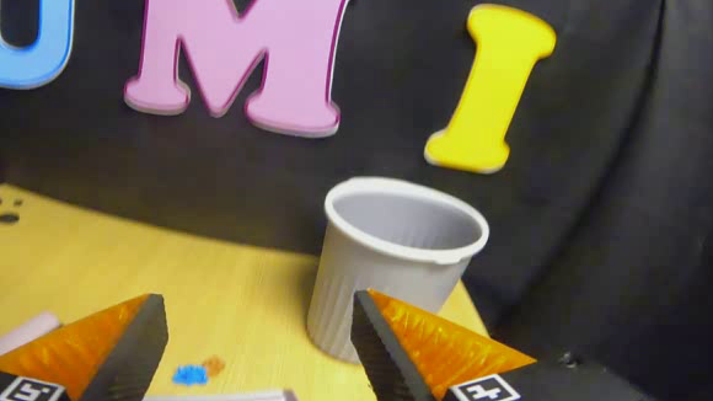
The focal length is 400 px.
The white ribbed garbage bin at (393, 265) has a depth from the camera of 0.425 metres.
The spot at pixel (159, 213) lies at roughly 0.651 metres from the camera.
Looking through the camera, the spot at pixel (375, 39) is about 0.520 metres away.
